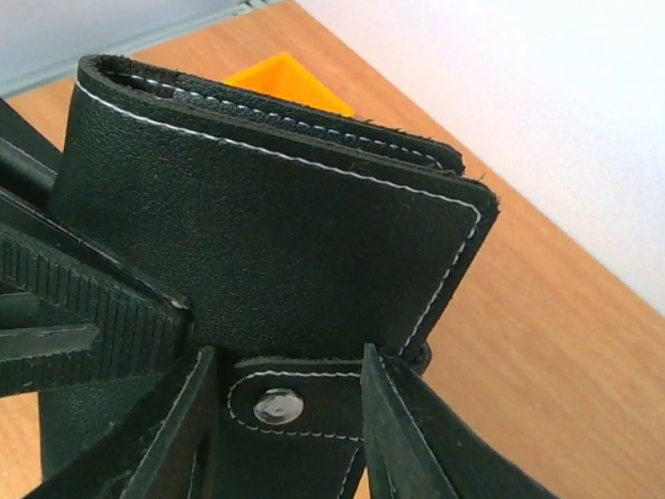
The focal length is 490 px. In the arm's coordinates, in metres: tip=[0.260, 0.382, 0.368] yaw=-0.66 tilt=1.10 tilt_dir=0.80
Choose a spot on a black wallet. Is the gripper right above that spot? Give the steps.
Black wallet: pixel (218, 284)
Spot straight below the gripper: (289, 373)
Gap right in the image ≈ -0.017 m
Gap up in the image ≈ 0.010 m
Image right, in the arm's axes = (cos(yaw), sin(yaw)) = (cos(-0.66), sin(-0.66)) = (0.790, -0.613)
Image up, in the arm's axes = (-sin(yaw), cos(yaw)) = (0.613, 0.790)
Move = gap right × image right + gap up × image up = -0.017 × (0.790, -0.613) + 0.010 × (0.613, 0.790) = (-0.007, 0.018) m
Goal = tip + move = (0.260, 0.382) + (-0.007, 0.018) = (0.253, 0.400) m
Length of the move = √((-0.007)² + 0.018²) = 0.019 m
Lined up (within 0.02 m)? 0.019 < 0.02, so yes
